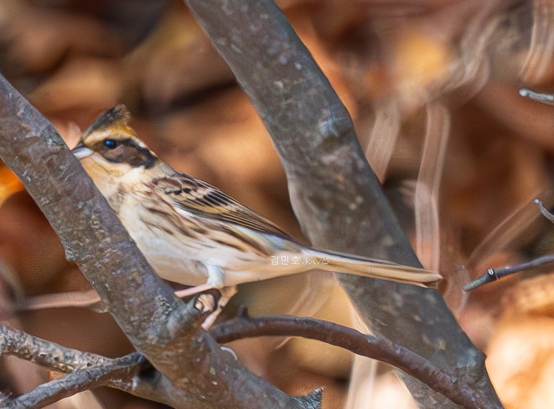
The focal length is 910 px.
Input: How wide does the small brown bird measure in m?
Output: 0.041 meters
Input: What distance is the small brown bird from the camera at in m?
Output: 0.364 meters
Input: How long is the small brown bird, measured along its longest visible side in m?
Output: 0.155 meters
